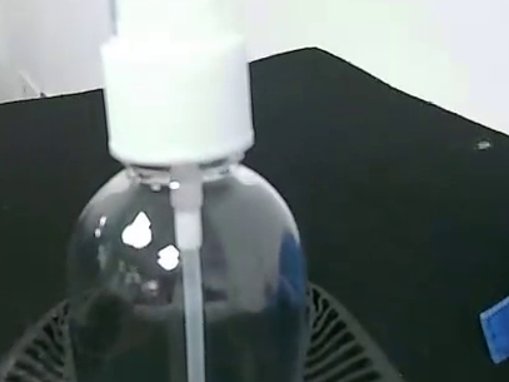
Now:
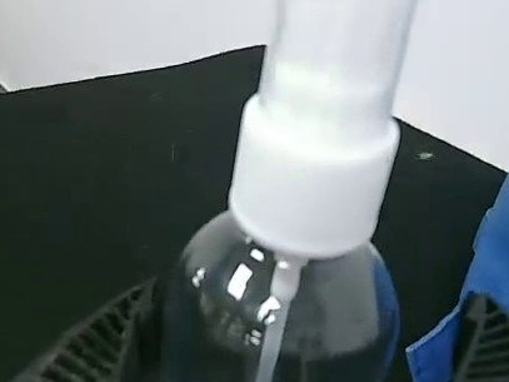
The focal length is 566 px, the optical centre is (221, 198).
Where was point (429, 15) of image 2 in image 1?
[483, 8]
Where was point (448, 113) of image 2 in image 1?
[503, 105]
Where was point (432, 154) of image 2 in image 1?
[490, 144]
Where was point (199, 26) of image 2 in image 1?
[247, 29]
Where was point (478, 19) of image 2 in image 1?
out of view
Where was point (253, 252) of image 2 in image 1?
moved
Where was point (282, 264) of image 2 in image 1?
moved
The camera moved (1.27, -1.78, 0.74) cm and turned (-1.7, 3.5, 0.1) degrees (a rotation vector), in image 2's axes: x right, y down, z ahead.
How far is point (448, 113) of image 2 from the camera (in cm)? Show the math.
Same point in image 1: (503, 105)
Lens distortion: small
Corrected for the turn = (503, 105) rotated by (1.7, -3.5, -0.1) degrees = (462, 90)
Disparity in y = 90 − 113 = -23 px
Pixels from centre = 90 − 198 = -108 px
Depth = (focal length × move down − pixels from centre × move ahead) ÷ disparity = (566 × (-1.78) − (-108) × 0.74) ÷ (-23) = (-1007.48 − (-79.92)) ÷ (-23) = -927.56 ÷ (-23) = 40.3 cm
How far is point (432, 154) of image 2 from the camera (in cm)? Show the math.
Same point in image 1: (490, 144)
Lens distortion: small
Corrected for the turn = (490, 144) rotated by (1.7, -3.5, -0.1) degrees = (449, 128)
Disparity in y = 128 − 154 = -26 px
Pixels from centre = 128 − 198 = -70 px
Depth = (focal length × move down − pixels from centre × move ahead) ÷ disparity = (566 × (-1.78) − (-70) × 0.74) ÷ (-26) = (-1007.48 − (-51.8)) ÷ (-26) = -955.68 ÷ (-26) = 36.8 cm
